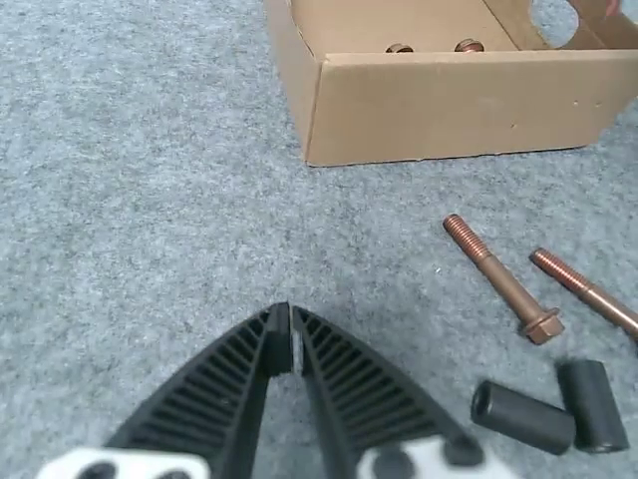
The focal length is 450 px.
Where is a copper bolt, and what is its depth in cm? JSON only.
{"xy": [592, 294], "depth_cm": 21.9}
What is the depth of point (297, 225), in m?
0.23
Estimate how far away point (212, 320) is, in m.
0.19
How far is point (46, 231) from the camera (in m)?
0.20
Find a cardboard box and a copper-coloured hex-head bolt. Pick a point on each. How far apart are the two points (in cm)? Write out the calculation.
Cardboard box: pixel (369, 105), depth ≈ 21.9 cm
Copper-coloured hex-head bolt: pixel (541, 324), depth ≈ 19.8 cm
Difference in the image plane ≈ 12.6 cm
Depth difference = 21.9 − 19.8 = 2.1 cm
Distance = √(difference in the image plane² + depth difference²) = √(12.6² + 2.1²) = 12.8 cm
